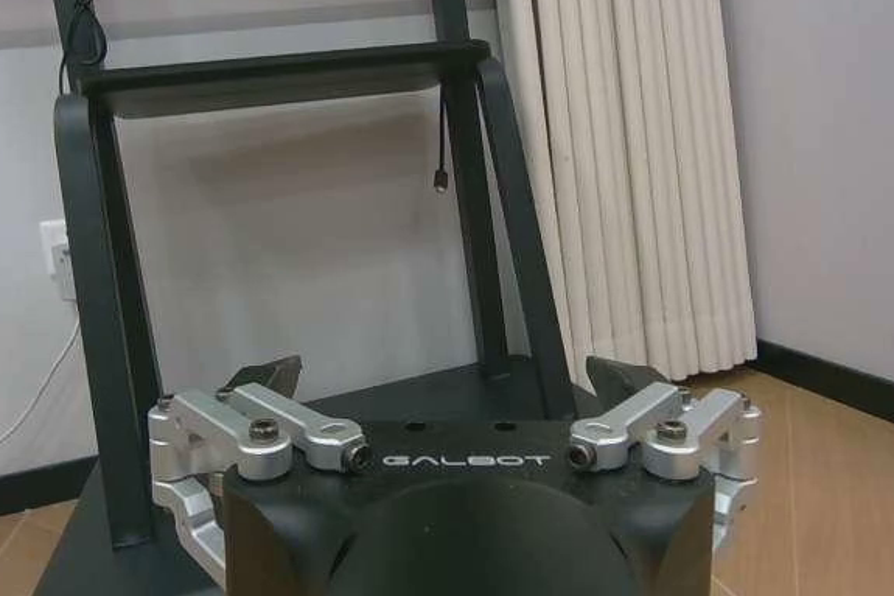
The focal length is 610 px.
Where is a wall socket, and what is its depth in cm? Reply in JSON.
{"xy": [52, 231], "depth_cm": 90.2}
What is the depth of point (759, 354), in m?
1.067
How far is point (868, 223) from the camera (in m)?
0.856
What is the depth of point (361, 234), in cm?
102.5
